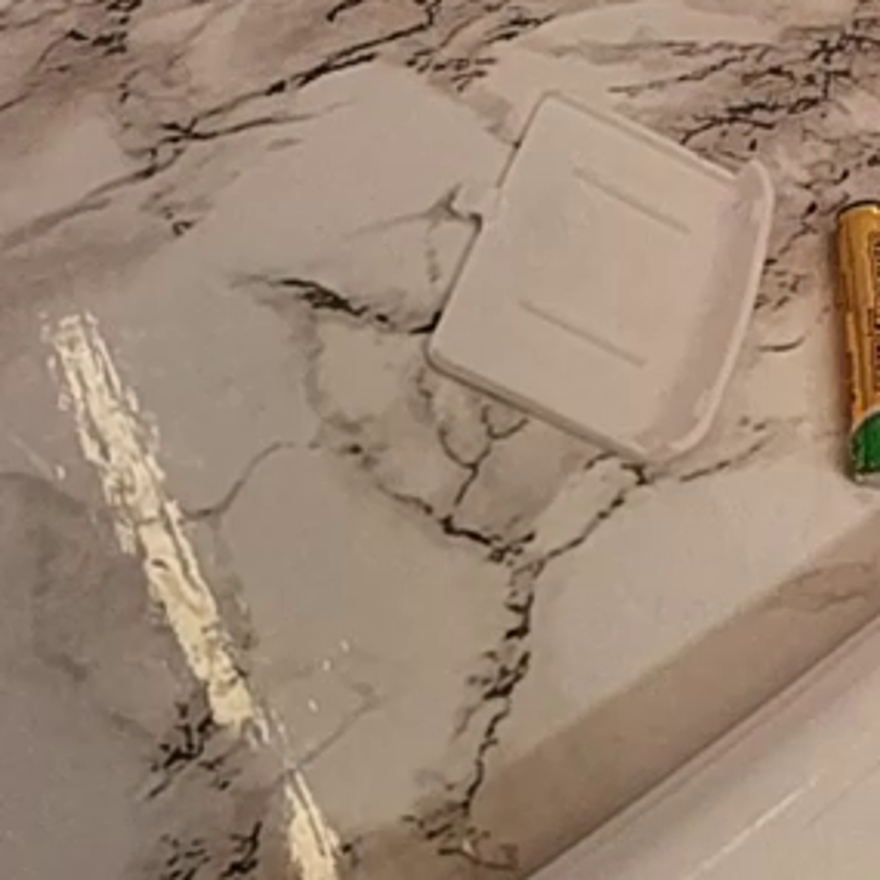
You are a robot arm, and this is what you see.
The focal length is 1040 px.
(1) Is the pixel column number of the gold battery @ (875, 338) higher than that of the image's centre column?
Solution: yes
(2) Pushing it toward the image centre, which direction does the gold battery @ (875, 338) go: right or left?
Solution: left
